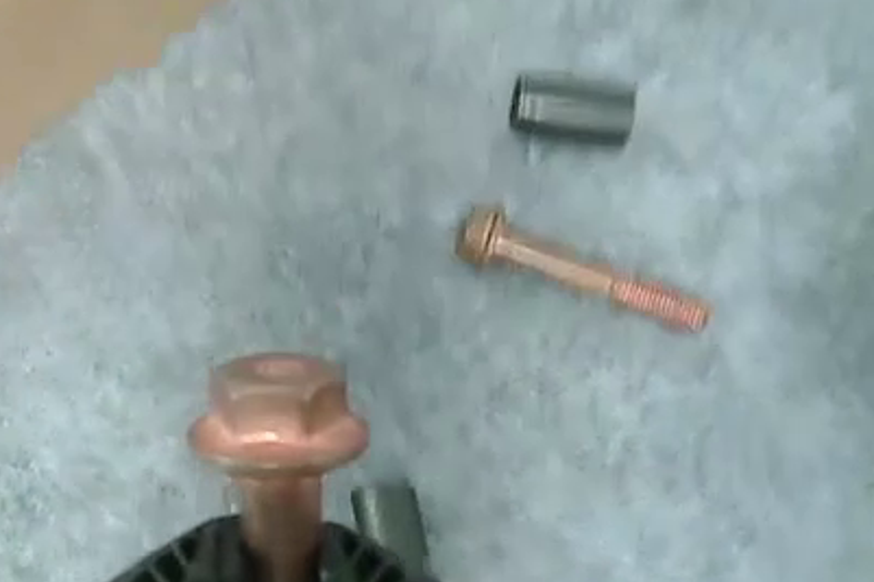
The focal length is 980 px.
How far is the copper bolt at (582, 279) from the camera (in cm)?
28.8
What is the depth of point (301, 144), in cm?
30.4
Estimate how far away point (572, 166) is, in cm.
30.2
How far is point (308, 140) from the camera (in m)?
0.304
